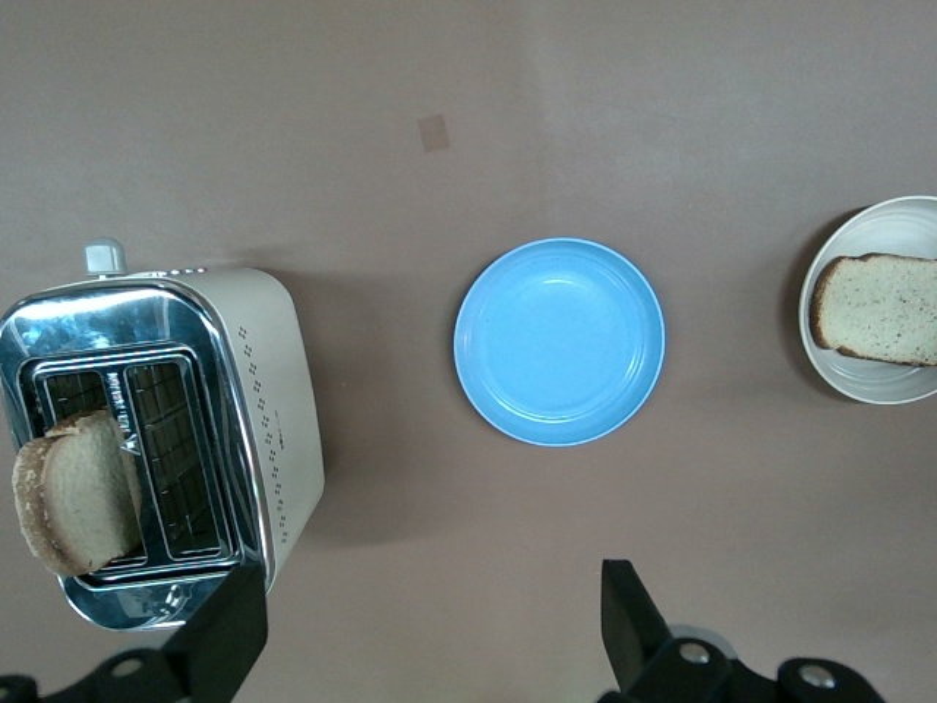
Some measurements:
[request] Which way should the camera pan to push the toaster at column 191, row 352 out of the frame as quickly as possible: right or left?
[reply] right
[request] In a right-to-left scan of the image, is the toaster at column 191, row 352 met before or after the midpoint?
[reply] after
